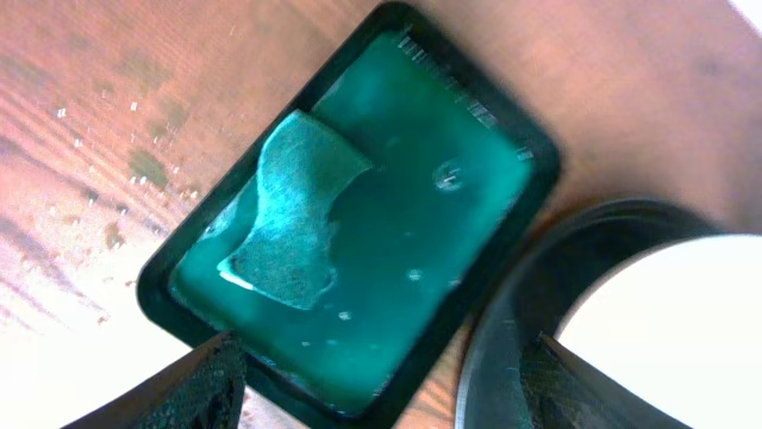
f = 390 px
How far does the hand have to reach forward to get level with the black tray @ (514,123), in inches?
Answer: 9.3 in.
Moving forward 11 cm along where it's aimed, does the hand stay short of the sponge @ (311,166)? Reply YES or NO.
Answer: YES.
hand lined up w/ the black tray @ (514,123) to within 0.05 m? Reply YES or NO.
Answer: NO.
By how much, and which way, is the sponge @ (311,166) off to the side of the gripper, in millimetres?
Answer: Left: 48 mm.
